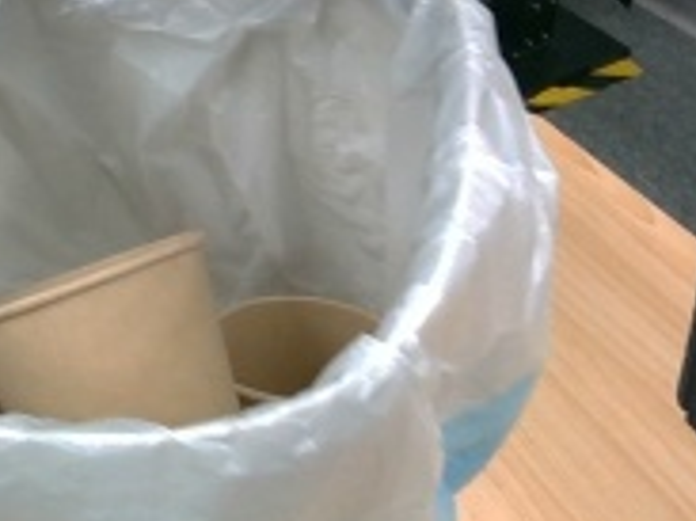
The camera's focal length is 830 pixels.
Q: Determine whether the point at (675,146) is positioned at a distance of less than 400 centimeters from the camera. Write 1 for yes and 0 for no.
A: 1
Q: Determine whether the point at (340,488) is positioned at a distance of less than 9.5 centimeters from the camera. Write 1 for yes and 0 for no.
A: 0
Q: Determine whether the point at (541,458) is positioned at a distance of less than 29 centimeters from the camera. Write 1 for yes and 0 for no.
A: 0
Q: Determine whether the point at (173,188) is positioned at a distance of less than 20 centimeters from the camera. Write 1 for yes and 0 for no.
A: 0
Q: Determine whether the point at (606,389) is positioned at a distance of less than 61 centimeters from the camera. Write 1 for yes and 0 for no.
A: 1
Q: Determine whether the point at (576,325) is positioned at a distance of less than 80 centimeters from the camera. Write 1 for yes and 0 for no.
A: 1
